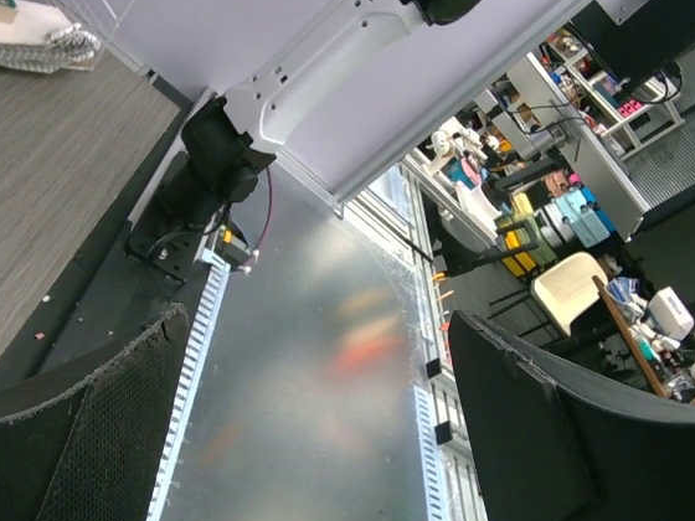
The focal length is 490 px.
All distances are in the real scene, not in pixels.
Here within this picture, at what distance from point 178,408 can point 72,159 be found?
0.279m

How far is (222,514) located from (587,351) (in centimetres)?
345.8

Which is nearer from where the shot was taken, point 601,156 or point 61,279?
point 61,279

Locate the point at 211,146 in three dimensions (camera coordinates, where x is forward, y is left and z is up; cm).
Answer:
(47.8, 13.5, 11.3)

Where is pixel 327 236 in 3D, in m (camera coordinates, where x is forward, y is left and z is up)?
(0.803, 0.034, 0.040)

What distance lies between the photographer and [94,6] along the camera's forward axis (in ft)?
1.843

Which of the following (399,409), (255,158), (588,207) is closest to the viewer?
(255,158)

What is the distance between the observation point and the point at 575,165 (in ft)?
3.082

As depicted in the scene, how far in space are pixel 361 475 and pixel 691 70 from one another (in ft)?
18.719

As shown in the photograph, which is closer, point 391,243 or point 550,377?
point 550,377

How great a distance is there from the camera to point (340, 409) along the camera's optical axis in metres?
0.588

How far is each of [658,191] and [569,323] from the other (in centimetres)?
181.4

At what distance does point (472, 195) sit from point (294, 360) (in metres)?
1.068

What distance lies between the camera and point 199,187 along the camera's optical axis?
0.511 metres

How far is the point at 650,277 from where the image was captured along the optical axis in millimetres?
4153

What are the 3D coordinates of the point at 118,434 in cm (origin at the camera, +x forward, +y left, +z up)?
(9.2, 4.4, -3.4)

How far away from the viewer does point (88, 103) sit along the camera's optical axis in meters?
0.554

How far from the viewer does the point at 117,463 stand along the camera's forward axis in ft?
0.301

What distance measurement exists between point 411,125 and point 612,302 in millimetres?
2334

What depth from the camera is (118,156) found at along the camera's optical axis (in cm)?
54.5

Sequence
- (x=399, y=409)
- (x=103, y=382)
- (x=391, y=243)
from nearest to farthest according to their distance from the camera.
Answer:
(x=103, y=382), (x=399, y=409), (x=391, y=243)

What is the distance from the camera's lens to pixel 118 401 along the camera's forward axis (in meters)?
0.093

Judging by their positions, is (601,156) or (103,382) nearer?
(103,382)
